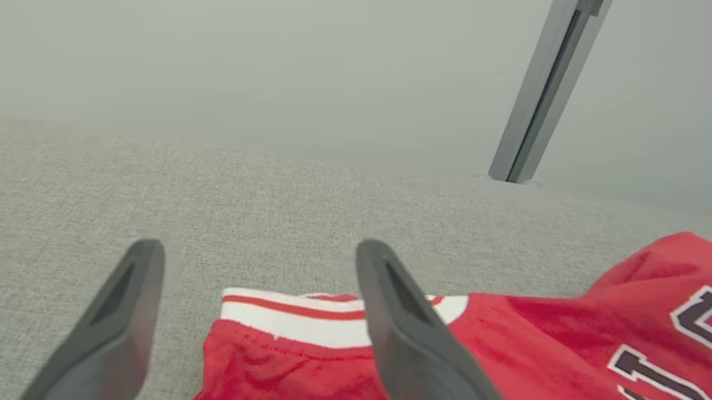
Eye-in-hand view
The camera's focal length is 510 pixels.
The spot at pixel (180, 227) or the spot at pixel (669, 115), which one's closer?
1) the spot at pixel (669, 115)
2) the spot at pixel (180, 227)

2)

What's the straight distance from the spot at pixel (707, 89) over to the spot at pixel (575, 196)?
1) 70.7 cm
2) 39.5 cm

2)

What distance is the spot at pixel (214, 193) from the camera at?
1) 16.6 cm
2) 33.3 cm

2)

